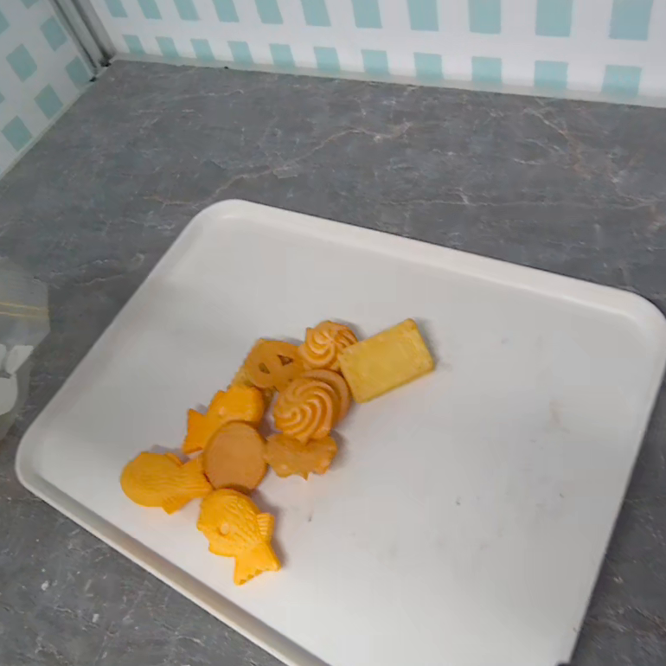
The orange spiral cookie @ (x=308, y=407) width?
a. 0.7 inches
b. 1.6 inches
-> b
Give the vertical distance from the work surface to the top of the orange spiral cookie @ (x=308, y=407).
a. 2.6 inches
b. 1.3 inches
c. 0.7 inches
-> b
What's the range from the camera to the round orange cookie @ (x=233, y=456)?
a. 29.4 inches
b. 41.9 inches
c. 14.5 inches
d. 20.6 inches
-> c
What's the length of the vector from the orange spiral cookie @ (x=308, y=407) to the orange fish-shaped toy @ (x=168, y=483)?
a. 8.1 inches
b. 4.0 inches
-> b
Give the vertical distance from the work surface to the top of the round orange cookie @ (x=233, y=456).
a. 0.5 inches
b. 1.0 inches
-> b
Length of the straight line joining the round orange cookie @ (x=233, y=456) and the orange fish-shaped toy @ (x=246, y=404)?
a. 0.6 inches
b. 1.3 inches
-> b
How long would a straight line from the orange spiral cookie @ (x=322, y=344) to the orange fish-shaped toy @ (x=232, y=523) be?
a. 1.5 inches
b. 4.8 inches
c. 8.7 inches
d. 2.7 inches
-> b
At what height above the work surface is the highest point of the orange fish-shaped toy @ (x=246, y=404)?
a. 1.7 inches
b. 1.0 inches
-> b
